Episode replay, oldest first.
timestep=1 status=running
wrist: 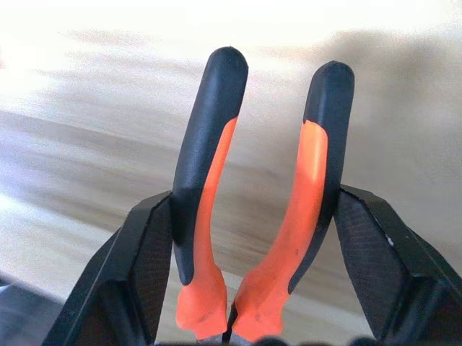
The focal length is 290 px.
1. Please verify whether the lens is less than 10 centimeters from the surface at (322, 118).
yes
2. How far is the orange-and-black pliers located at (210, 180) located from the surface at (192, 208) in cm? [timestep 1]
1.0 centimeters
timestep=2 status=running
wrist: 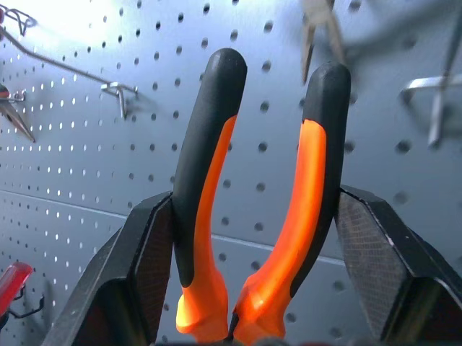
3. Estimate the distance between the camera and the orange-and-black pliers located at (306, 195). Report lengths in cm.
8.6 centimeters
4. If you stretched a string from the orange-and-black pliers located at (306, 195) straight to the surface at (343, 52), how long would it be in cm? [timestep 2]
11.4 centimeters
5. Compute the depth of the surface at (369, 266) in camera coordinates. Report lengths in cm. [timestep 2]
7.3 centimeters
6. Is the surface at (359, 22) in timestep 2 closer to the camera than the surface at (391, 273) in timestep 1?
no
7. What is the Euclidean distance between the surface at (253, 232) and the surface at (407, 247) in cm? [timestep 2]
13.2 centimeters
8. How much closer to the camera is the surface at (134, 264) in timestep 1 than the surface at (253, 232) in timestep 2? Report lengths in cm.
12.9 centimeters
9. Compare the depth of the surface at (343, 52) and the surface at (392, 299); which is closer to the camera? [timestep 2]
the surface at (392, 299)
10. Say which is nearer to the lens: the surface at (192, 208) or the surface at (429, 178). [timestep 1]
the surface at (192, 208)
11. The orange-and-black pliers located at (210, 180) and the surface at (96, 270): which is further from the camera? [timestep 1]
the orange-and-black pliers located at (210, 180)
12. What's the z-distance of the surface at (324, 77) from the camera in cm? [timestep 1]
8.5 centimeters
